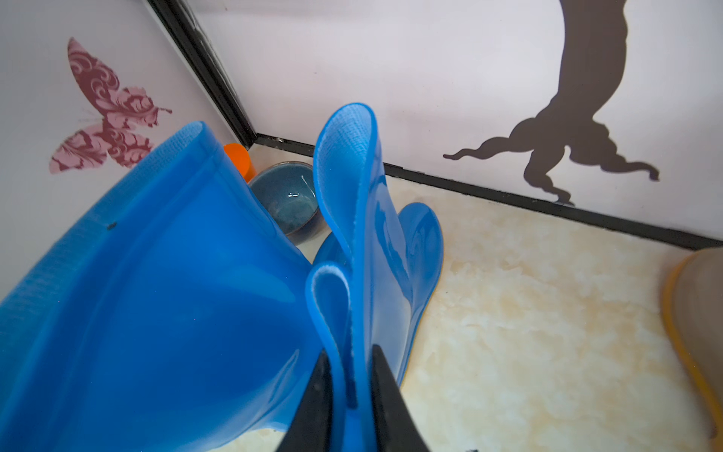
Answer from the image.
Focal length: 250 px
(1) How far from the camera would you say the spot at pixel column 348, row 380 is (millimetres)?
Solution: 74 millimetres
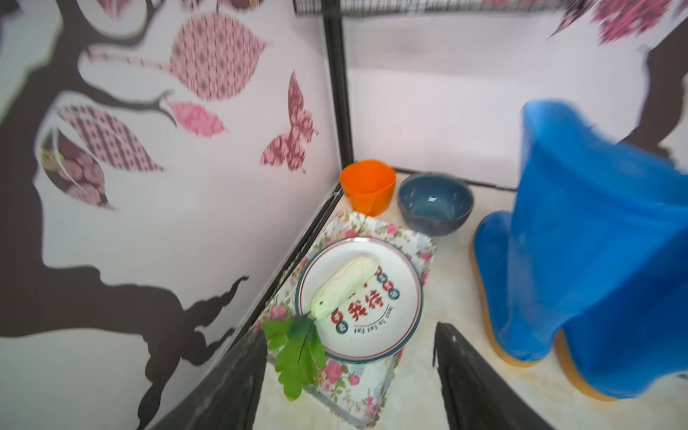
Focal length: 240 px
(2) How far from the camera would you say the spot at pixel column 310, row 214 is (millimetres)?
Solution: 580 millimetres
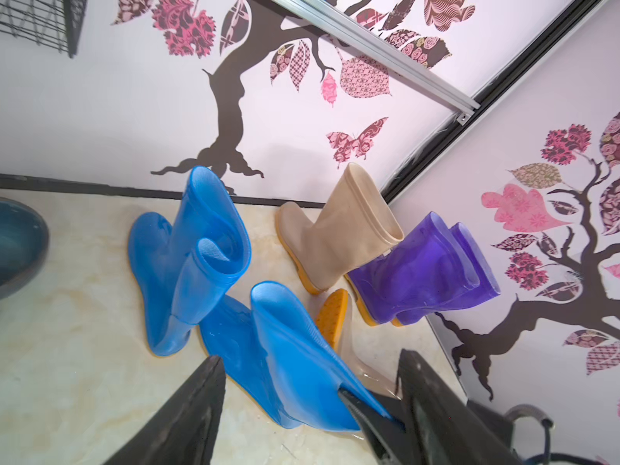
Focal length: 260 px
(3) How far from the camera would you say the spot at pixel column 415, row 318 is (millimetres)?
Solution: 658 millimetres
